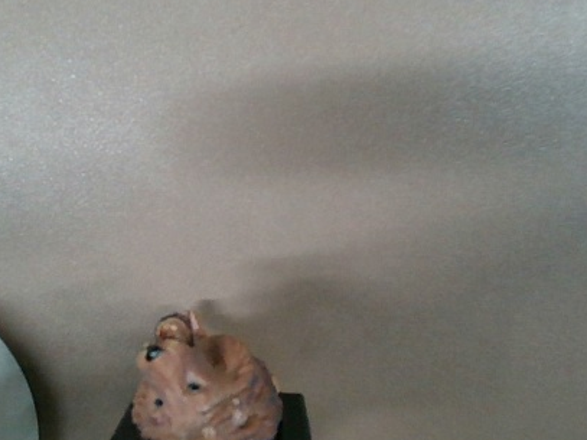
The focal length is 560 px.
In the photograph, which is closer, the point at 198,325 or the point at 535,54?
the point at 198,325

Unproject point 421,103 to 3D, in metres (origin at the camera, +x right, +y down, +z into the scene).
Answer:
(0.041, -0.037, 0.183)

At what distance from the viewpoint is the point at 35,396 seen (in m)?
0.19

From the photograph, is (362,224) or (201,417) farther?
(362,224)

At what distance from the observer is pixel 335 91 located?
0.18m

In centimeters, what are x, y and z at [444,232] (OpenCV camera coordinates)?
(5.0, 0.5, 19.1)

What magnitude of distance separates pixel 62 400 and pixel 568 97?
200 millimetres

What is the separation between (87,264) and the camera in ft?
0.61

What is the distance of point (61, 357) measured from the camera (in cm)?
19.0

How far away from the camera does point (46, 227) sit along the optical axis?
0.598 ft

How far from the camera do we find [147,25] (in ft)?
0.57

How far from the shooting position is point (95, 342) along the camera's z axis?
19.0 cm

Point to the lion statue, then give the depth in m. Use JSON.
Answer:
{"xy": [204, 413], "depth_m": 0.115}

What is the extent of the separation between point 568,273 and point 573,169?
35mm

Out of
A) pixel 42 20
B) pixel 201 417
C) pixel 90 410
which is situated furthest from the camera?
pixel 90 410

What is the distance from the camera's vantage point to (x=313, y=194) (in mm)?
186

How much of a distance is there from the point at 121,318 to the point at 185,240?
0.118ft

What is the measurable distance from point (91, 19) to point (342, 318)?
0.13m
